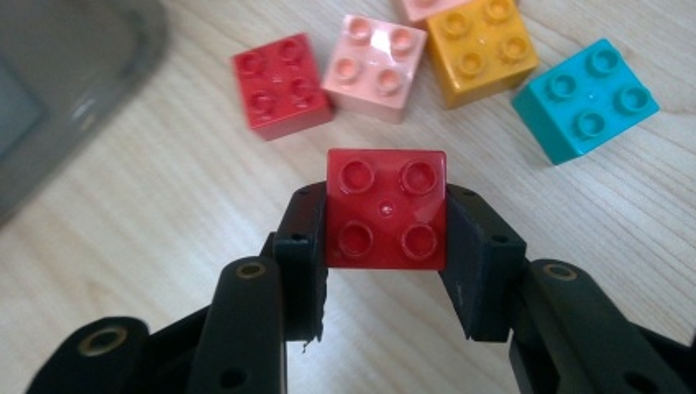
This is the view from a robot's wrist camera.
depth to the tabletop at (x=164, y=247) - 15.6 centimeters
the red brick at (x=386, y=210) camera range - 9.8 centimeters
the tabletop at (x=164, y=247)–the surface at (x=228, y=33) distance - 10.0 centimeters
